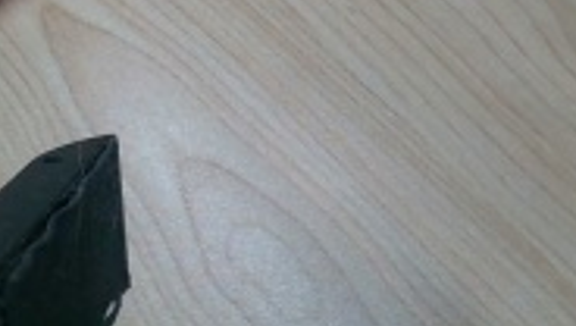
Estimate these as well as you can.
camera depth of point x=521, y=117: 6 in.
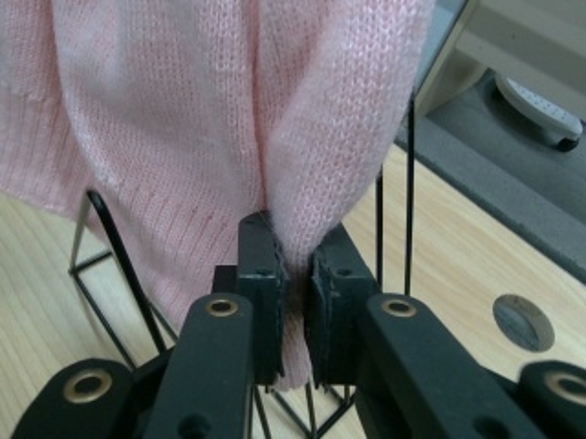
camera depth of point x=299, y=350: 4 in.
